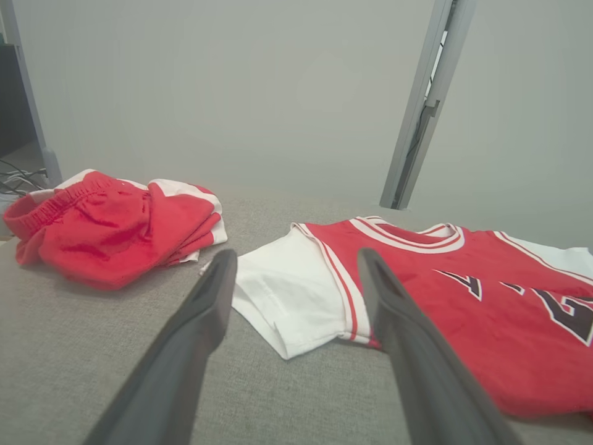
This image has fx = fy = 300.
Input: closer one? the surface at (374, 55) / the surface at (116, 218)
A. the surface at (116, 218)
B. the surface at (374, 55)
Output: A.
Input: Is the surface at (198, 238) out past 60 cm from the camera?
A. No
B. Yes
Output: A.
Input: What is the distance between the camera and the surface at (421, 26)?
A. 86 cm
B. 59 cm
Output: B.
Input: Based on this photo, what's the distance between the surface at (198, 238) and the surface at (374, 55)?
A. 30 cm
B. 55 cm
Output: B.
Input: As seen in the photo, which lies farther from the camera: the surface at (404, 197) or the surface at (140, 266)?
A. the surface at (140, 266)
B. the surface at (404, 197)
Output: B.
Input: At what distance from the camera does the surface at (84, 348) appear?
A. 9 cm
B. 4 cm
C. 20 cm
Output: C.
